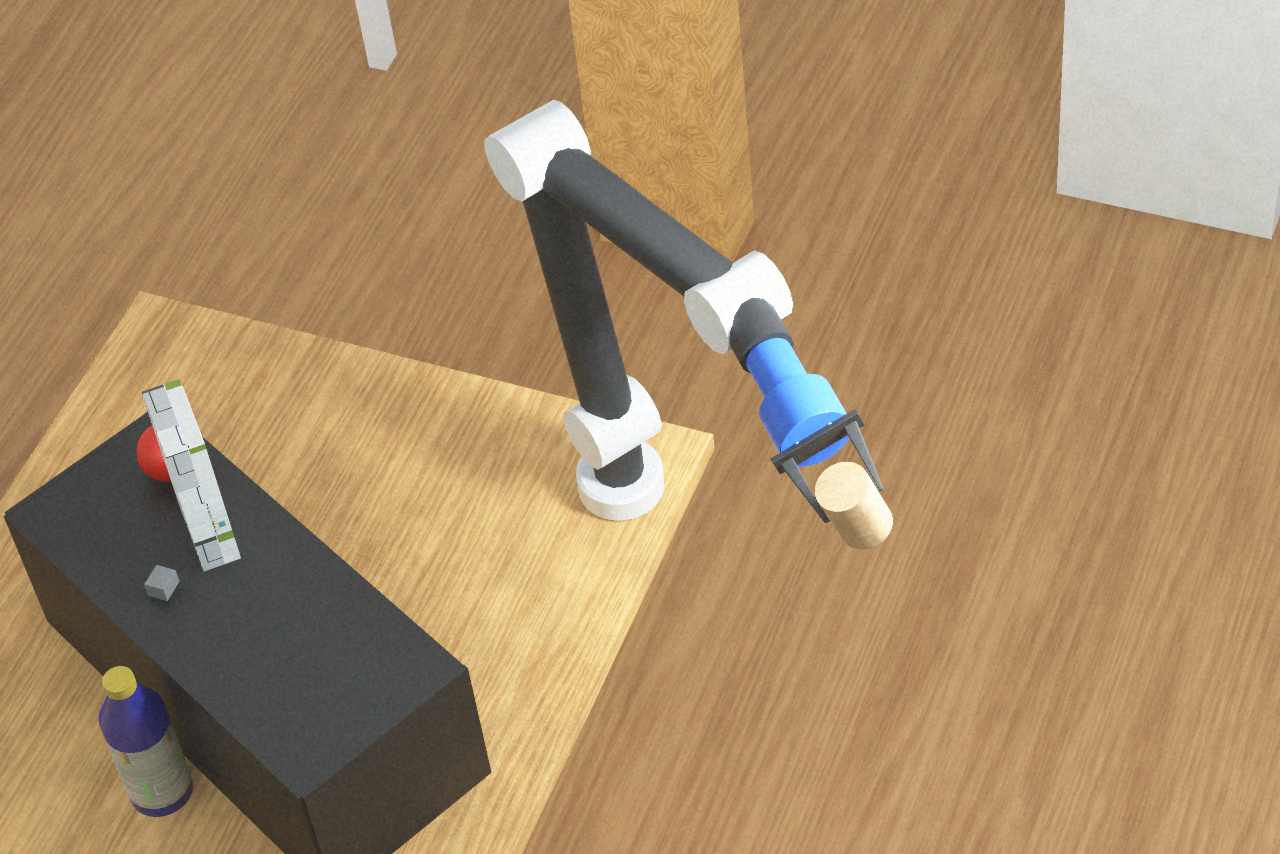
- Checking: how far is the surface at (362, 783) from the bottle seen at (143, 745) in meters? No need to be exact.
- 0.2 metres
- I need to know if the bottle seen at (143, 745) is closer than 5 metres to the camera. (Y/N)
- Y
- So how far away from us is the surface at (578, 467) in this picture in meters? No need to be exact.
- 3.0 metres
- Let me know the depth of the cylinder seen at (853, 505). Answer in meters. No need to be exact.
- 2.4 metres
- Need depth of the box seen at (191, 474) from the camera. Answer in meters. No need to be exact.
- 2.6 metres
- In terms of distance to the camera, which is greater: the surface at (88, 19) or the block seen at (161, 583)?
- the surface at (88, 19)
- What's the extra depth of the surface at (411, 54) beyond the surface at (441, 785) in meters? No need to be exact.
- 1.8 metres
